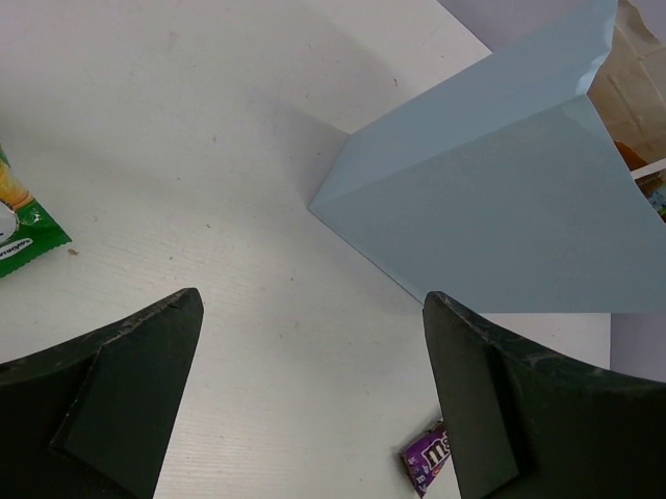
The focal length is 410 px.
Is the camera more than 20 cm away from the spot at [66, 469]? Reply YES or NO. NO
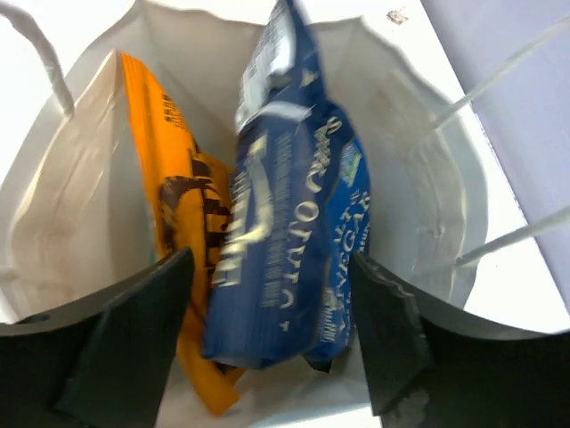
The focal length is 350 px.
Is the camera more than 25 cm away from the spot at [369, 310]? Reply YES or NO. NO
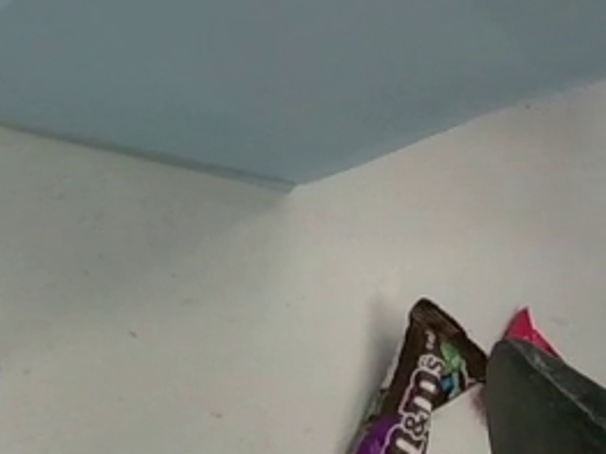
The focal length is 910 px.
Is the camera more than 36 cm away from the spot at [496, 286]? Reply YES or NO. YES
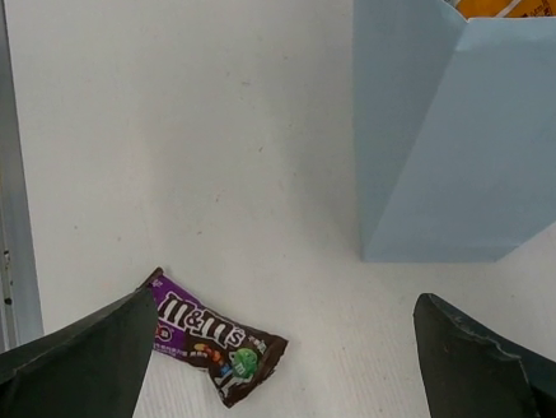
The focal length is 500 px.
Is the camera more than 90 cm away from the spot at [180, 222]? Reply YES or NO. NO
